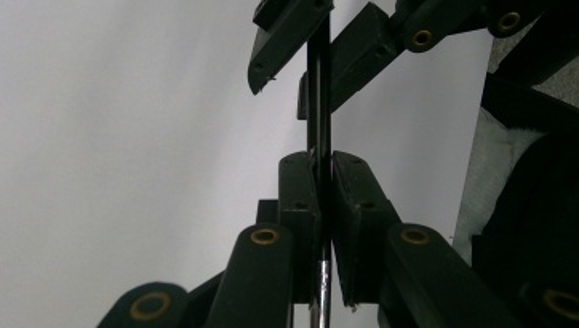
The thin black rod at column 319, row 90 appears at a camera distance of 93 mm.
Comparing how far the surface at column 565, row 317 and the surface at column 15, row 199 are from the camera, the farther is the surface at column 15, row 199.
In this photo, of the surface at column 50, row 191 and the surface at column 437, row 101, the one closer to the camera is the surface at column 50, row 191.
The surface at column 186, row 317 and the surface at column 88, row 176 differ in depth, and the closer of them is the surface at column 186, row 317.
